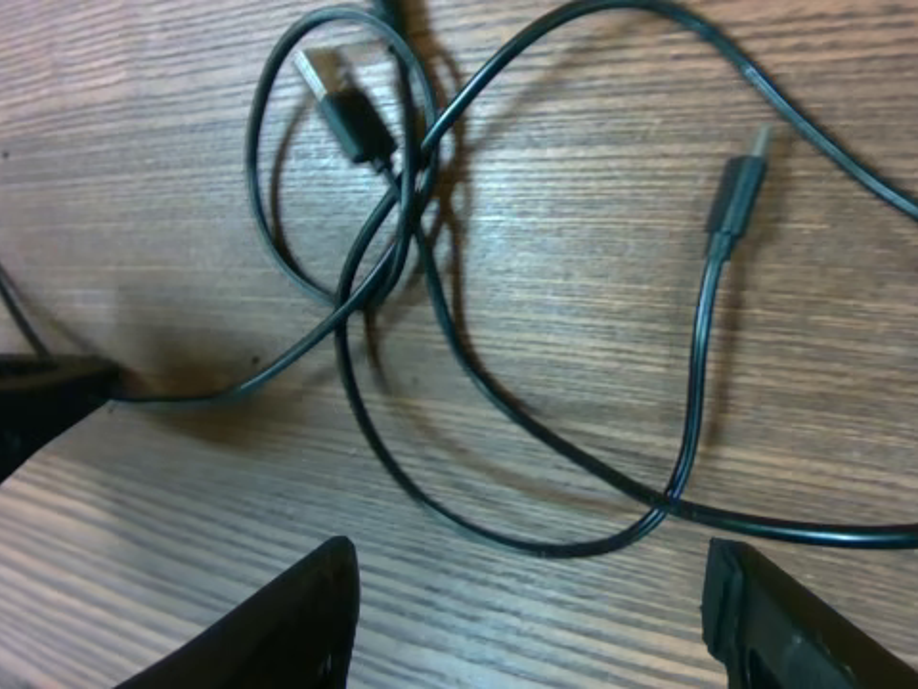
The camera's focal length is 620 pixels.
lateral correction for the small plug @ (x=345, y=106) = left: 51 mm
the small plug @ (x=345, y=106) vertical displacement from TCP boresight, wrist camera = up: 60 mm
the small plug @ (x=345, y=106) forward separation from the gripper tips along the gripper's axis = 98 mm
